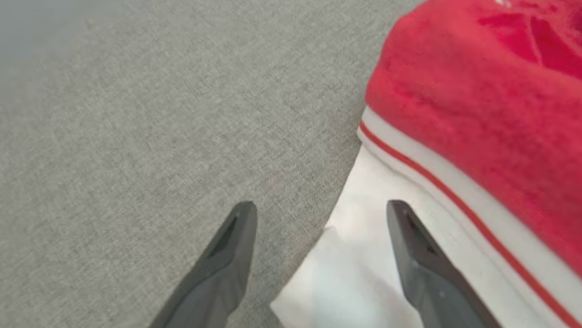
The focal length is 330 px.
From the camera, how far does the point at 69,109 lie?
0.589 feet

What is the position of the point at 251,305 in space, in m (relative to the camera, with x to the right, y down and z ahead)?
(-0.014, 0.051, 0.121)

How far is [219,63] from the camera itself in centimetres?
17.3

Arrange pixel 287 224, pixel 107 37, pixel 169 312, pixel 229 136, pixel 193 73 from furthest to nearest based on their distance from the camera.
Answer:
pixel 107 37, pixel 193 73, pixel 229 136, pixel 287 224, pixel 169 312

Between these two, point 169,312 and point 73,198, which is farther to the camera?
point 73,198

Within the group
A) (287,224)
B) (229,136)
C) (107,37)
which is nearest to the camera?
(287,224)

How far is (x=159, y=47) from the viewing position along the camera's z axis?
0.19 m

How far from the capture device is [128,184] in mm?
152

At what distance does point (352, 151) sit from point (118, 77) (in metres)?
0.13

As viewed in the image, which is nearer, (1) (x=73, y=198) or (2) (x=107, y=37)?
(1) (x=73, y=198)

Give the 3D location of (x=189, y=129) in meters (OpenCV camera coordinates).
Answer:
(-0.046, -0.015, 0.158)

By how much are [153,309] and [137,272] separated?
0.054 ft

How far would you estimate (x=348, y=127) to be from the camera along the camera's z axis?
0.14 meters

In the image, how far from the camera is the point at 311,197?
0.13 m

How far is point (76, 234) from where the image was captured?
14.6cm

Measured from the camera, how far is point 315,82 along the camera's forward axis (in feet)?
0.51

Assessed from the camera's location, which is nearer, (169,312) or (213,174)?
(169,312)

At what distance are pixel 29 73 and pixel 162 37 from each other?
8.2 cm

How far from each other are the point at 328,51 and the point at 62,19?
43.3 centimetres

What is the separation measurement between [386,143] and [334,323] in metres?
0.06

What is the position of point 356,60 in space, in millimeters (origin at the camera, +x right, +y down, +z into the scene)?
(31, -50, 157)

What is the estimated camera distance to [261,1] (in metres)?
0.19
